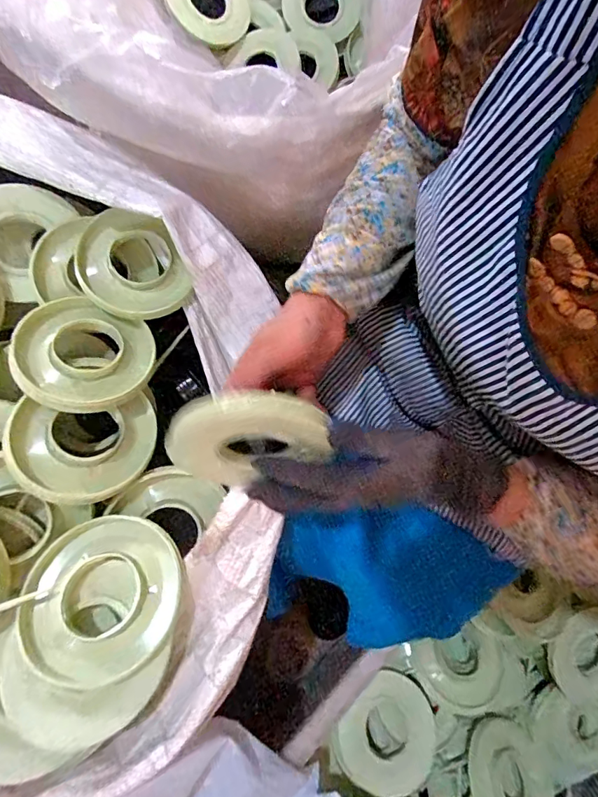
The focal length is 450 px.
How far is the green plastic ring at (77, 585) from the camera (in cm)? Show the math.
Edge pixels: (100, 517), (100, 688)
True size ≈ 15.2 cm
Apparent size = 688 − 517 = 171 px
Distance = focal length × true size ÷ apparent size = 450 × 15.2 ÷ 171 = 40.0 cm
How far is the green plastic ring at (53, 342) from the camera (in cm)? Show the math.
Edge pixels: (7, 355), (156, 355)
True size ≈ 15.6 cm
Apparent size = 156 − 7 = 149 px
Distance = focal length × true size ÷ apparent size = 450 × 15.6 ÷ 149 = 47.1 cm
